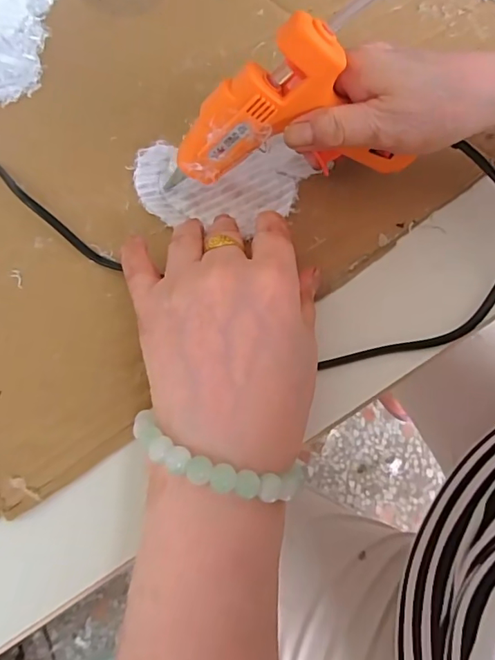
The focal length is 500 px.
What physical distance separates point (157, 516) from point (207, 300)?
85mm

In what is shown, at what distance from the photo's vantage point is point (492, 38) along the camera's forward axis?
1.203 ft

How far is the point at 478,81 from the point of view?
0.23 meters

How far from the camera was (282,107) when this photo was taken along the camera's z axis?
0.25 meters

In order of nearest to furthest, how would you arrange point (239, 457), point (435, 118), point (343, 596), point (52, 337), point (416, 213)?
point (239, 457) → point (435, 118) → point (52, 337) → point (416, 213) → point (343, 596)

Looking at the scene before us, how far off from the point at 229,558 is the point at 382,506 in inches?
34.23

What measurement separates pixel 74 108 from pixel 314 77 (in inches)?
8.18

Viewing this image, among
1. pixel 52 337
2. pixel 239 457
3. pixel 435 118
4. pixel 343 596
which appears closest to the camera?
pixel 239 457

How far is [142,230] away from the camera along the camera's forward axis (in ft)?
0.98

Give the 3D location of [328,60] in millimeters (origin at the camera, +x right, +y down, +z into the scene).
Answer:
(41, -135, 228)

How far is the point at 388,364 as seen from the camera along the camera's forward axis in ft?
0.89

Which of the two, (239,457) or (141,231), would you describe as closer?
(239,457)

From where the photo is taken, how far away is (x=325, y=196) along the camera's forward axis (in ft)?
1.00

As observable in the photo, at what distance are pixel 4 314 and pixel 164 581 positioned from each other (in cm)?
16.4

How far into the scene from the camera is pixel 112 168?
324 mm

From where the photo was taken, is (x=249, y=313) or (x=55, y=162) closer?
(x=249, y=313)

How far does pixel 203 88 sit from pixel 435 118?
0.19 metres

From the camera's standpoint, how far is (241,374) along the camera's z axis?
0.21m

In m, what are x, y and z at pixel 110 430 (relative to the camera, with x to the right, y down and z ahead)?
(-0.067, 0.045, 0.260)

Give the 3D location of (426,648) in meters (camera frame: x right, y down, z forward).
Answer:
(0.094, 0.160, 0.296)

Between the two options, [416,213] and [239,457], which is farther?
[416,213]

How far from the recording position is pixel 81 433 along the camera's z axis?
258 millimetres

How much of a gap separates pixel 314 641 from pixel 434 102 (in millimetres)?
369
